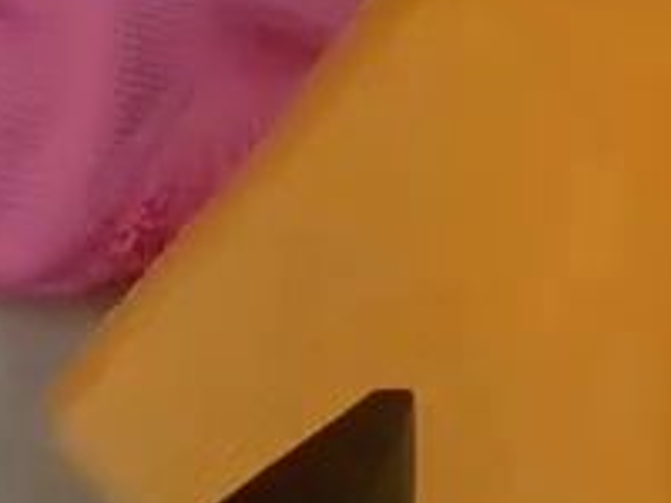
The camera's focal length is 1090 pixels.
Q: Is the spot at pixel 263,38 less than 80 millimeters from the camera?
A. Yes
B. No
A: B
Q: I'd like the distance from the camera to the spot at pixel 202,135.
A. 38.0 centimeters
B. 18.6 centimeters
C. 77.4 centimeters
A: B
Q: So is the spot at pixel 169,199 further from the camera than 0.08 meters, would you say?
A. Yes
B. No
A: A
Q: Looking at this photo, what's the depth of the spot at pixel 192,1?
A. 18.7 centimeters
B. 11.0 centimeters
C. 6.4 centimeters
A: A
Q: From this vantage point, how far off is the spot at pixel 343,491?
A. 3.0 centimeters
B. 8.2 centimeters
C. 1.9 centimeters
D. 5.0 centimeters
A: B
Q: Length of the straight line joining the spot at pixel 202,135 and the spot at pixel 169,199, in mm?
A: 12 millimeters
